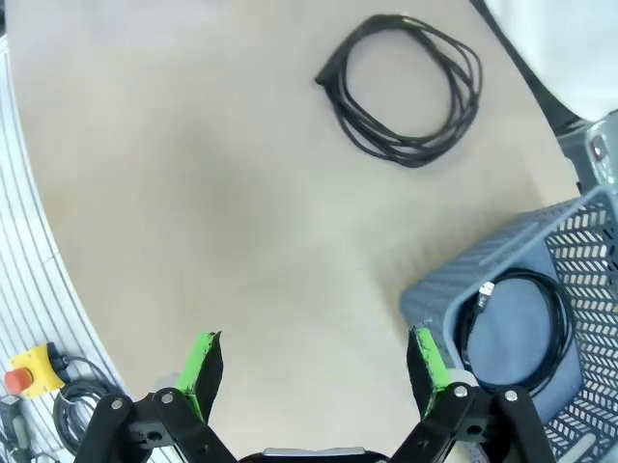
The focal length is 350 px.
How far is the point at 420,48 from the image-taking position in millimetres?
350

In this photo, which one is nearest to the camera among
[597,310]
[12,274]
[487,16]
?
[597,310]

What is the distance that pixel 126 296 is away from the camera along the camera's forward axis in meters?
0.320

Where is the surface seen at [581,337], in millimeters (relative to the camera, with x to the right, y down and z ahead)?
(352, 126, 341)

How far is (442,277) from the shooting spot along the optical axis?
30.2 cm

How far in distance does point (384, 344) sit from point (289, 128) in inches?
9.40

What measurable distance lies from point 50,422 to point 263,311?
0.519 meters

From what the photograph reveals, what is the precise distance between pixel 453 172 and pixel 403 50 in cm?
15.1

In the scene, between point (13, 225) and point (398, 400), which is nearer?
point (398, 400)

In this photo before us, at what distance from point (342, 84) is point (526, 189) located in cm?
24.7

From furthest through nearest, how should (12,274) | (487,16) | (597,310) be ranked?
(12,274) > (487,16) > (597,310)

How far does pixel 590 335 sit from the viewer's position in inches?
12.67

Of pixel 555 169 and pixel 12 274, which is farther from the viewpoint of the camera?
pixel 12 274

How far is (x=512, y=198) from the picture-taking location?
0.354m

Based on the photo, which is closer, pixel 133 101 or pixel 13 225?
pixel 133 101

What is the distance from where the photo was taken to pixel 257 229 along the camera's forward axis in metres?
0.332

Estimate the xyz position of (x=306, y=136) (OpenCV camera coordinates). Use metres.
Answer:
(-0.003, -0.103, 0.338)

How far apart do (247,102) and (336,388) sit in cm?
30.6

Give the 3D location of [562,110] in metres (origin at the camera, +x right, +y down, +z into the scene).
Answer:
(0.357, -0.183, 0.376)

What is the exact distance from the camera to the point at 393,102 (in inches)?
13.61

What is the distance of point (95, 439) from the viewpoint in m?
0.068

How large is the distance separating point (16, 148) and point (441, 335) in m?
0.676

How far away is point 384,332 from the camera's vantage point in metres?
0.339
